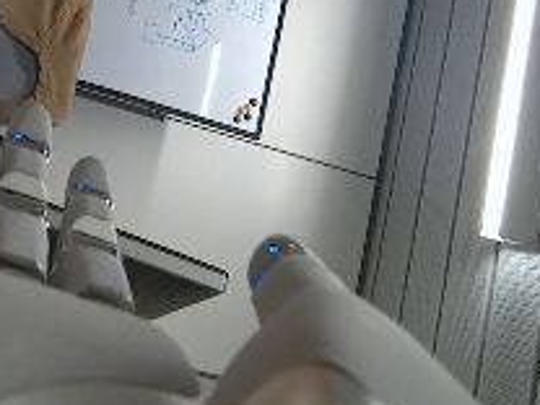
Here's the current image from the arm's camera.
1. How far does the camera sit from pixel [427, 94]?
approx. 8.2 ft
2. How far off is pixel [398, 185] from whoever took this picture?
approx. 8.4 ft
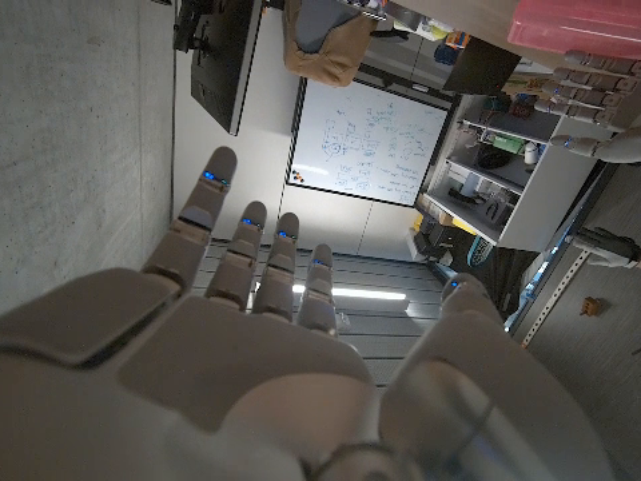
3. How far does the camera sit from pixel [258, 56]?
approx. 7.3 ft
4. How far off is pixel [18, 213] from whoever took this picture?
approx. 2.4 ft
